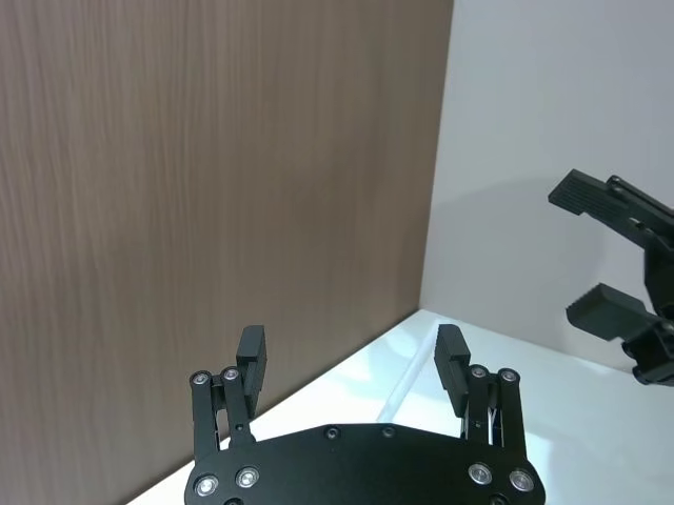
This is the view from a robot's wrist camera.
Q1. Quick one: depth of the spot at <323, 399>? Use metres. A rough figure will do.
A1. Approx. 0.50 meters.

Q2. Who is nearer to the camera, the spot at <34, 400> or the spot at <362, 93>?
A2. The spot at <34, 400>.

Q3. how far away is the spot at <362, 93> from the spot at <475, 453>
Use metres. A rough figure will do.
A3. Approx. 0.45 meters.

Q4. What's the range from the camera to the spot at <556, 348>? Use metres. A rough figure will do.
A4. Approx. 0.66 meters.

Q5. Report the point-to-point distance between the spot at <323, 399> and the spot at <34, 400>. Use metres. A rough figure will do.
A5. Approx. 0.31 meters.

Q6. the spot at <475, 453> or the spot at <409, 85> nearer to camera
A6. The spot at <475, 453>.

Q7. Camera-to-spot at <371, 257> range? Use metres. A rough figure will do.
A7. Approx. 0.59 meters.

